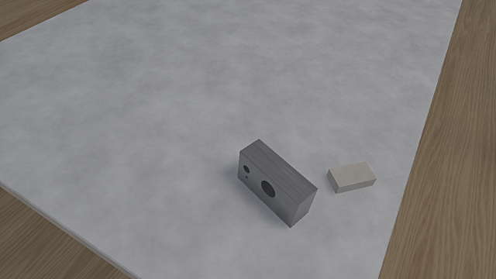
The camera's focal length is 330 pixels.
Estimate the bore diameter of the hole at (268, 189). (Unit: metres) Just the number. 0.027
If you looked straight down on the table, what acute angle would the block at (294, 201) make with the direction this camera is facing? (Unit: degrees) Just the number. 47
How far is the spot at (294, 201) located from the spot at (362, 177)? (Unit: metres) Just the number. 0.146
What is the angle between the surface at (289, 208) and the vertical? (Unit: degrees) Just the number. 0
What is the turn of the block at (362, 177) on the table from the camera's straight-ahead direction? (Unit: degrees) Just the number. 69
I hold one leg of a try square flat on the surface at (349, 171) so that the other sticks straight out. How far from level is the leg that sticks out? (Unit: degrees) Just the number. 90
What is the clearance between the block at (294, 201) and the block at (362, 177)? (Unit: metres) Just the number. 0.057
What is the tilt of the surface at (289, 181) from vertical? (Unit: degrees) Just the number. 90
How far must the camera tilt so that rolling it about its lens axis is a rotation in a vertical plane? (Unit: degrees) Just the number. 48
